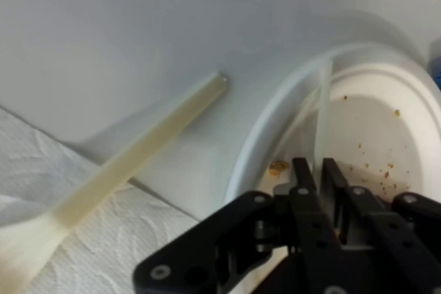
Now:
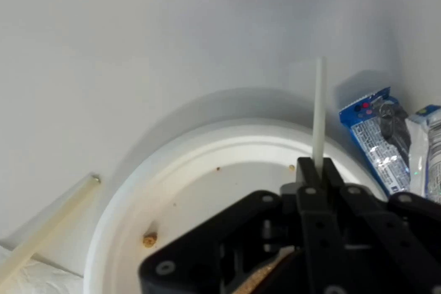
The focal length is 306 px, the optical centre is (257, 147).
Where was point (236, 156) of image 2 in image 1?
[367, 88]
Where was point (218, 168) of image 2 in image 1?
[345, 97]
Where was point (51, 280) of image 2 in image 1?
[148, 216]
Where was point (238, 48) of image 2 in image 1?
out of view
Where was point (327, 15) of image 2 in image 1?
out of view
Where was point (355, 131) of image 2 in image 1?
out of view
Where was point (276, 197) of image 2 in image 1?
on the gripper
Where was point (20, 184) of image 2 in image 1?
[120, 59]
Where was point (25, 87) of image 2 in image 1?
out of view
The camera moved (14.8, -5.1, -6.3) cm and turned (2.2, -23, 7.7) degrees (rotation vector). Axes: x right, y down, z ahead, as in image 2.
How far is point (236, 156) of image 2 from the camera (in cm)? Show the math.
In image 1: (367, 88)
Lens distortion: small
Without the rotation = (367, 88) rotated by (-2.2, 23, -7.7) degrees = (526, 58)
Disparity in x = 526 - 236 = 290 px
Pixels from centre = 526 - 257 = 269 px
Depth = (focal length * move right - pixels from centre * move ahead) / disparity = (306 * 14.8 - 269 * (-6.3)) / 290 = (4528.8 - (-1694.7)) / 290 = 6223.5 / 290 = 21.5 cm
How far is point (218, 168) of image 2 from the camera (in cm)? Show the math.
In image 1: (345, 97)
Lens distortion: small
Without the rotation = (345, 97) rotated by (-2.2, 23, -7.7) degrees = (494, 76)
Disparity in x = 494 - 218 = 276 px
Pixels from centre = 494 - 257 = 237 px
Depth = (focal length * move right - pixels from centre * move ahead) / disparity = (306 * 14.8 - 237 * (-6.3)) / 276 = (4528.8 - (-1493.1)) / 276 = 6021.9 / 276 = 21.8 cm
